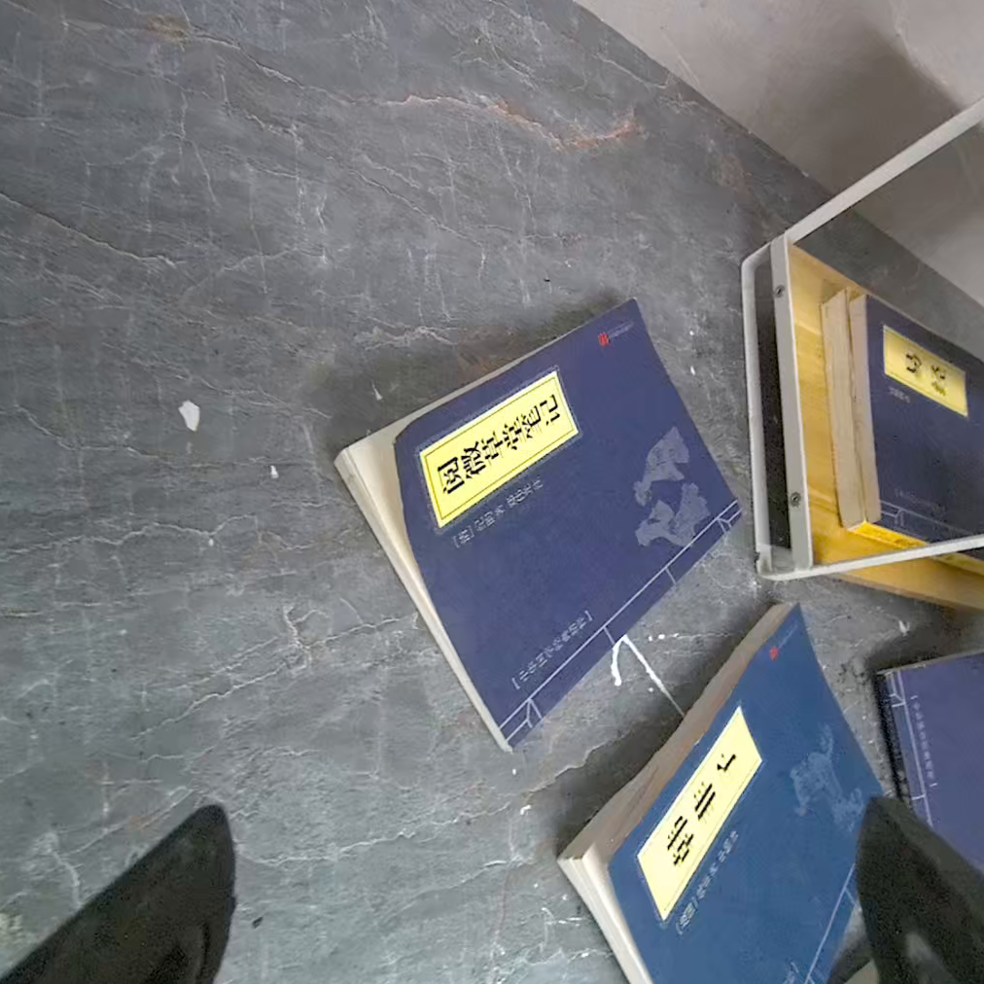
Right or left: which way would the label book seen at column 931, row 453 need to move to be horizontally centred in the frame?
left
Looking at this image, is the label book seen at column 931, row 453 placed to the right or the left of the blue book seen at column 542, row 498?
right
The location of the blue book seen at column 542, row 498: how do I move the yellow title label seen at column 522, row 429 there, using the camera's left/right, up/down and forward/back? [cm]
right by 0.9, then down by 2.9, then forward by 0.3
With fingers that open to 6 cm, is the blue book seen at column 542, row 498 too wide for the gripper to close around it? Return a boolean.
True
